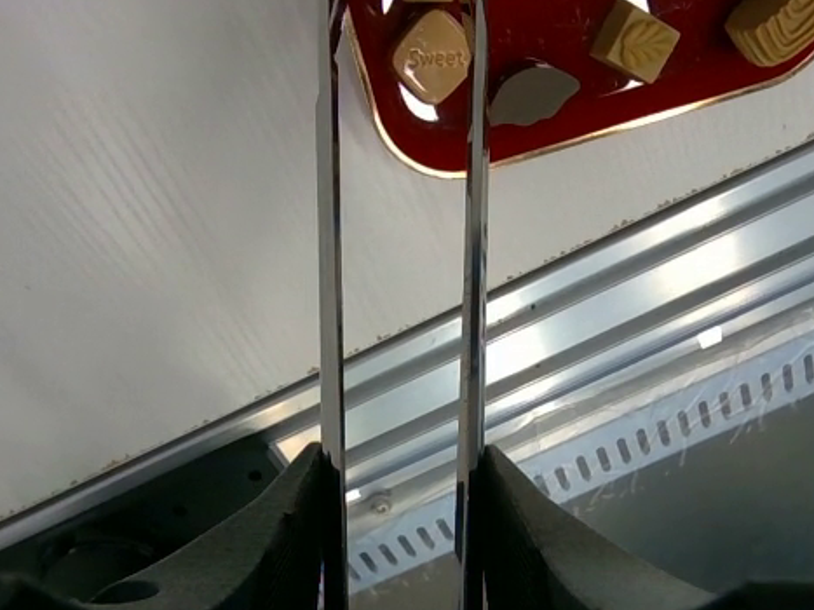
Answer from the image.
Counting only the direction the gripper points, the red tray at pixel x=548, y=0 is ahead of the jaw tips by 16 centimeters.
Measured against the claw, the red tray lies right.
